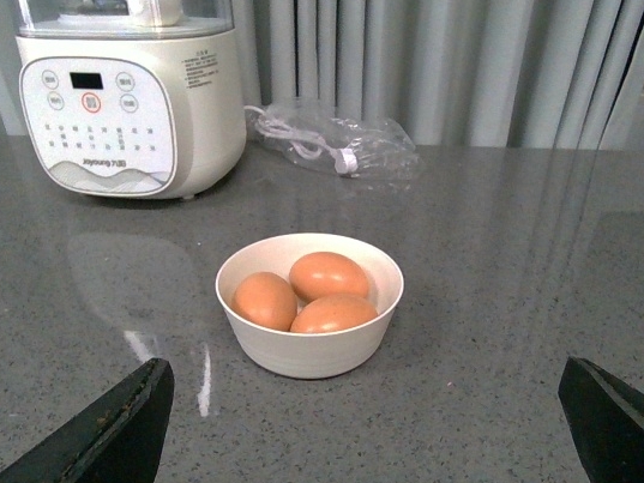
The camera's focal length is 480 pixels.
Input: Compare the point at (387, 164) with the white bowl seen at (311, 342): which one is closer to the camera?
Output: white bowl seen at (311, 342)
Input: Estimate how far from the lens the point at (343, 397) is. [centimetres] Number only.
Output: 27.3
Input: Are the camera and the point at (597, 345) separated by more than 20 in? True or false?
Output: false
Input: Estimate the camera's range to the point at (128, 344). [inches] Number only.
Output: 12.3
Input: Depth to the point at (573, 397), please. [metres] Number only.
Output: 0.096
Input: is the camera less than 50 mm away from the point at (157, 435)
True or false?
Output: false
